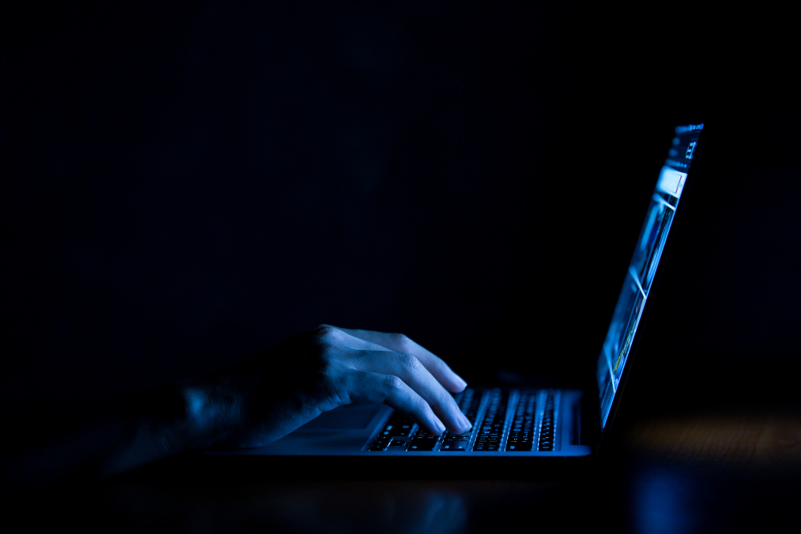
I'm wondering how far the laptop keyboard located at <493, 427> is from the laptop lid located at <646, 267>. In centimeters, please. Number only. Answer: 13.9
